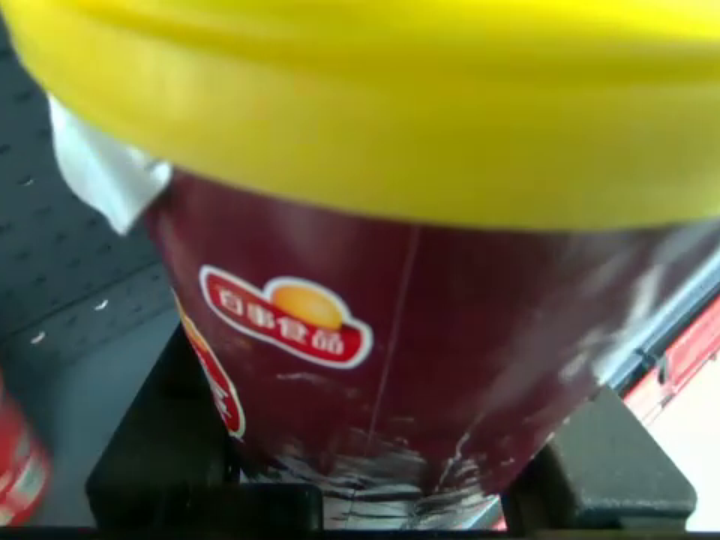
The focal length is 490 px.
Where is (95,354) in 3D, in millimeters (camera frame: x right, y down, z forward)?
(-223, 71, 404)

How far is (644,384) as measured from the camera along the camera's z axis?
0.405 metres

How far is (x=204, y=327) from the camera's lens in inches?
2.21

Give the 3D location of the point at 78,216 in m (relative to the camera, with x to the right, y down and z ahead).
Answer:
(-0.199, -0.038, 0.339)

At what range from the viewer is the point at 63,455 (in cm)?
34.5

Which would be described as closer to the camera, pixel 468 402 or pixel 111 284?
pixel 468 402

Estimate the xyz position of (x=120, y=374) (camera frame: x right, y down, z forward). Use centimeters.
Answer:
(-19.5, 8.5, 39.2)

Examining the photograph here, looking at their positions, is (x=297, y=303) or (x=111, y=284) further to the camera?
(x=111, y=284)

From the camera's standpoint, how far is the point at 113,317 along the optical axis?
404mm

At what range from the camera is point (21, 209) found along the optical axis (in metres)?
0.310

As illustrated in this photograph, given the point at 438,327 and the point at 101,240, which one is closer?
the point at 438,327

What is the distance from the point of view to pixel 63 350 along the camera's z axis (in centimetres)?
38.7

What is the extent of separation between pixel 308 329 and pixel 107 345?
0.421 metres

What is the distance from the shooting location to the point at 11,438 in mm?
284

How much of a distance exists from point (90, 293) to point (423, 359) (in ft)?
1.293

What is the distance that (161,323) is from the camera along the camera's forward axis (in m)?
0.428

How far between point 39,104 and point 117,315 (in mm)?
184

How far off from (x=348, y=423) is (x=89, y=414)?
0.381 m

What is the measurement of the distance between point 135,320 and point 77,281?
0.069 metres

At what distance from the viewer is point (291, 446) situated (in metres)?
0.068

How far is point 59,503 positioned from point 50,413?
0.074 metres
